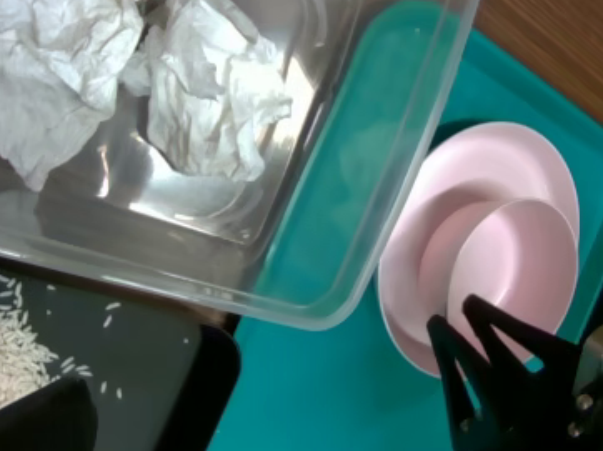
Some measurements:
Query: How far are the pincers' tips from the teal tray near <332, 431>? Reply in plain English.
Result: The gap from the gripper tips to the teal tray is around 298 mm.
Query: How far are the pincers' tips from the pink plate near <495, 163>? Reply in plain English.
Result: The gap from the gripper tips to the pink plate near <495, 163> is around 327 mm.
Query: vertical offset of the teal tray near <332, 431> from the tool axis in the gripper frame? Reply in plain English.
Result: The up/down offset of the teal tray near <332, 431> from the tool axis, in the gripper's own frame, is 224 mm down.
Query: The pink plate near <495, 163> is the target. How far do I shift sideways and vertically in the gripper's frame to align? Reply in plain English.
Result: The in-plane displacement from the gripper axis to the pink plate near <495, 163> amounts to 104 mm to the right and 69 mm down.
